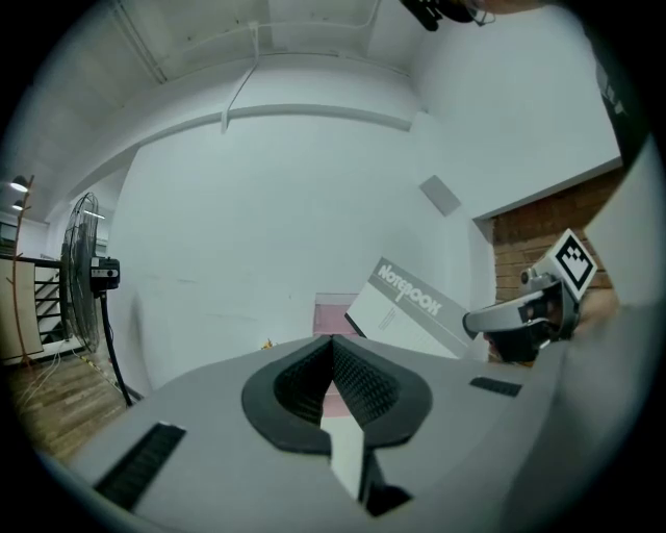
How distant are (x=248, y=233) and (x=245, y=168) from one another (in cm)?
37.4

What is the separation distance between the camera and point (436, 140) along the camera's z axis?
0.684 metres

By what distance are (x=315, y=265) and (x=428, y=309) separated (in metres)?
0.525

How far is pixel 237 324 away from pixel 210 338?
177mm

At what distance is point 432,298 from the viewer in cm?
20.7

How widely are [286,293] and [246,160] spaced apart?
0.732m

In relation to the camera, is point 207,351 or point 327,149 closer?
point 207,351

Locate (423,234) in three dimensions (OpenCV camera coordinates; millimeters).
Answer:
(485, -150, 754)

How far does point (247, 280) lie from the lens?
2.119 feet

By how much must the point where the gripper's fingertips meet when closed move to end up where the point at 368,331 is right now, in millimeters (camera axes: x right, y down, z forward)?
(59, 69, 152)

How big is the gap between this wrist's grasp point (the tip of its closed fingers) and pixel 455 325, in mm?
167

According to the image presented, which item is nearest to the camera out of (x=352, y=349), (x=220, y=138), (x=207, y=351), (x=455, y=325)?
(x=352, y=349)

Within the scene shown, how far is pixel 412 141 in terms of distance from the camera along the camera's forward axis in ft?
2.664

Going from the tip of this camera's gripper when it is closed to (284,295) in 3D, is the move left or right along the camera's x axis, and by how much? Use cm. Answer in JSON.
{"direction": "left", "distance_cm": 21.0}

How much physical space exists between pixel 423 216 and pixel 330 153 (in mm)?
606

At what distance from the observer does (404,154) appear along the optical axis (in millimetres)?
800

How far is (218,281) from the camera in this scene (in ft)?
2.068

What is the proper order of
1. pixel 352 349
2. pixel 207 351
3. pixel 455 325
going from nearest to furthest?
pixel 352 349 → pixel 455 325 → pixel 207 351

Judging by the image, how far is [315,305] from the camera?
616mm

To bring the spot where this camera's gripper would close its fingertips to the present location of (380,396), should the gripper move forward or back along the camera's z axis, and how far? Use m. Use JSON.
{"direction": "back", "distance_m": 0.052}

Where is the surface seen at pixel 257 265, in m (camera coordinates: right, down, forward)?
(-0.325, 0.013, 0.657)

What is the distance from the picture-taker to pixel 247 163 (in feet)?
2.281

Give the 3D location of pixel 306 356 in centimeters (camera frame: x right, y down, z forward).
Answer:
(-1.3, 5.1, 7.7)

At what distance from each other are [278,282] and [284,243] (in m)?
0.177

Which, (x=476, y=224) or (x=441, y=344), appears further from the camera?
(x=476, y=224)

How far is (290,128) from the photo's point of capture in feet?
2.430

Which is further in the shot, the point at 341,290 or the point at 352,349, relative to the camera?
the point at 341,290
